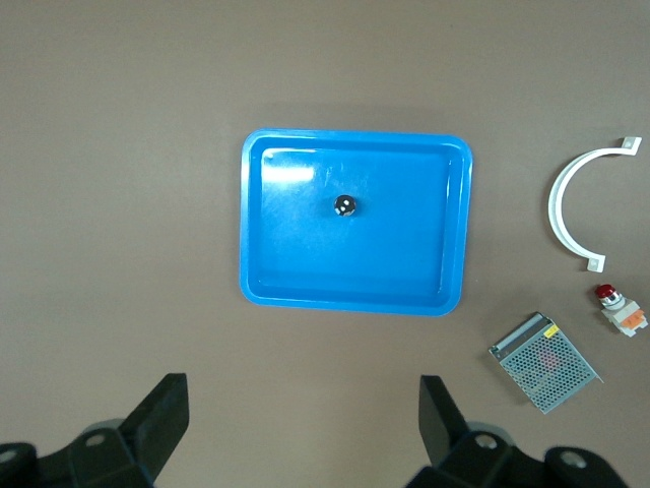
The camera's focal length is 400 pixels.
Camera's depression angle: 82 degrees
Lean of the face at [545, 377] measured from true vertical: 88 degrees
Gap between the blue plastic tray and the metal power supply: 9.4 cm
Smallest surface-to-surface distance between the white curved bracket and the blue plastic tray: 11.9 cm
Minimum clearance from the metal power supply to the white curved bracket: 9.1 cm
